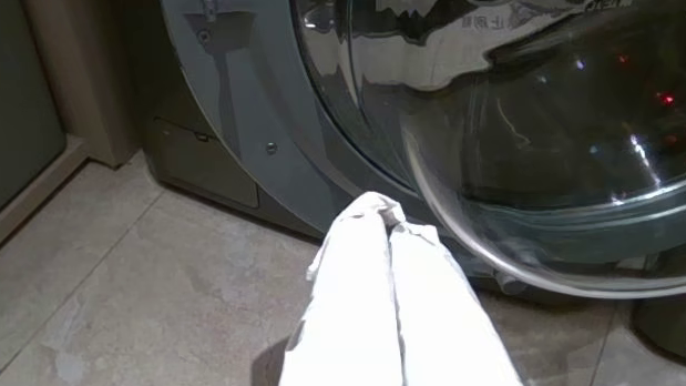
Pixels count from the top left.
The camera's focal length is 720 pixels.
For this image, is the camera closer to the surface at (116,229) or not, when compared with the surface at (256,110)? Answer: No
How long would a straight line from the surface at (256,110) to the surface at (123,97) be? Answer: 28.6 in
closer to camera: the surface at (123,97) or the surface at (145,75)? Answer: The surface at (145,75)
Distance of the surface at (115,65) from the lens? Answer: 43.6 in
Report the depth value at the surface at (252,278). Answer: 41.8 in
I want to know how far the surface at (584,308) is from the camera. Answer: 39.8 in
